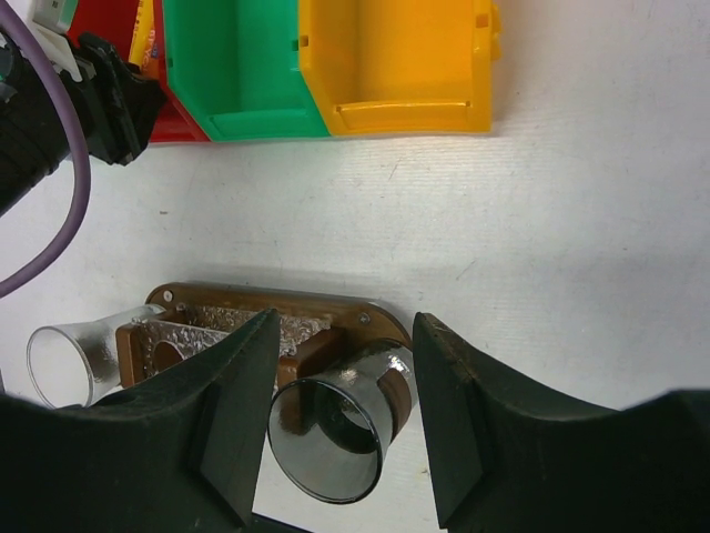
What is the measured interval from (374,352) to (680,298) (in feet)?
0.702

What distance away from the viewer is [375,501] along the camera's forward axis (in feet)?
1.402

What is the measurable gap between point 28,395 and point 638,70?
845 mm

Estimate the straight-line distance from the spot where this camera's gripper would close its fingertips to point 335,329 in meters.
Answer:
0.225

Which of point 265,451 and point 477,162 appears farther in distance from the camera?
point 265,451

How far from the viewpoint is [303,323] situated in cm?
37.5

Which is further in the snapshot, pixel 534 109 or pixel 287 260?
pixel 287 260

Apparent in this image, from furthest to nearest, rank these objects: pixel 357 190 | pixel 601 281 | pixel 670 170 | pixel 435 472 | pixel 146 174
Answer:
pixel 146 174
pixel 357 190
pixel 601 281
pixel 670 170
pixel 435 472

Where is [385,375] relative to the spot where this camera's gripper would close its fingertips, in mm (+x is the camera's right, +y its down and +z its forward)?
(25, 58, 152)

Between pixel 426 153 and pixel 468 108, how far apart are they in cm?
6.4

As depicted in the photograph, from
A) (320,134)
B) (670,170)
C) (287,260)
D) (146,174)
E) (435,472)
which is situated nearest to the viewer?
(435,472)

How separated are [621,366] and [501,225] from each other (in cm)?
13.3

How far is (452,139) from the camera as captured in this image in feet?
1.097

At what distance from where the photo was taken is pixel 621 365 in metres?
0.314

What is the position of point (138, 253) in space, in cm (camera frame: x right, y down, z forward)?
(-24.8, -1.3, 50.2)

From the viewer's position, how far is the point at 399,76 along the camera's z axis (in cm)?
33.8

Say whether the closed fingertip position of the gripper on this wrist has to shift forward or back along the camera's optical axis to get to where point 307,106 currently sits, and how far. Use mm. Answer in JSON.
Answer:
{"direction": "forward", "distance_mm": 172}

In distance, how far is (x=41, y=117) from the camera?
275 mm

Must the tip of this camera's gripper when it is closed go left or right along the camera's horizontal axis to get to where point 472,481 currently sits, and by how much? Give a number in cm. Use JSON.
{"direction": "right", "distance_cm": 2.4}

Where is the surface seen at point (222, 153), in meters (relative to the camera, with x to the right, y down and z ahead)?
(-0.128, -0.109, 0.427)

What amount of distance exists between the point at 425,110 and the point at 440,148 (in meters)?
0.051

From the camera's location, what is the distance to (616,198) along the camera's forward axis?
29.6 cm

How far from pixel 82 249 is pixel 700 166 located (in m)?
0.621

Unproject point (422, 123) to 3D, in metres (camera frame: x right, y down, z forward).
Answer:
(0.049, -0.099, 0.307)

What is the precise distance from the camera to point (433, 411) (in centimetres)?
11.0

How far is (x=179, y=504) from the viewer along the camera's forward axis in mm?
67

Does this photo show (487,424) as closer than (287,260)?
Yes
